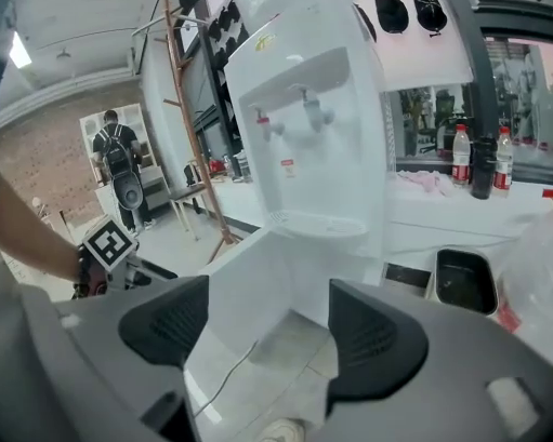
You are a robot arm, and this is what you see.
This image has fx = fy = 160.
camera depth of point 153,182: 2.16 m.
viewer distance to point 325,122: 0.25 m.
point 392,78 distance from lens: 0.49 m.
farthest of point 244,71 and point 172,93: Point 172,93.
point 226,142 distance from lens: 1.34 m.
